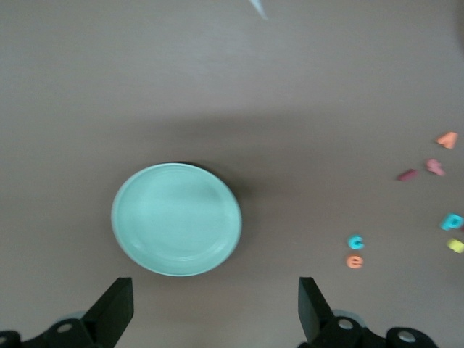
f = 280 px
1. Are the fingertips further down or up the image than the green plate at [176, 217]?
down
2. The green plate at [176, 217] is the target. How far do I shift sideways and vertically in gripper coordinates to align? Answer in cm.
8.5cm to the left and 2.9cm down
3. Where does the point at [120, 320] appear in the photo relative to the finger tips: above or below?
below
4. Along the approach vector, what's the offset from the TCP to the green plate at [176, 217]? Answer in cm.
29.5cm
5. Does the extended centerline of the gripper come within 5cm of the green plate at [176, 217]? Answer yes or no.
no
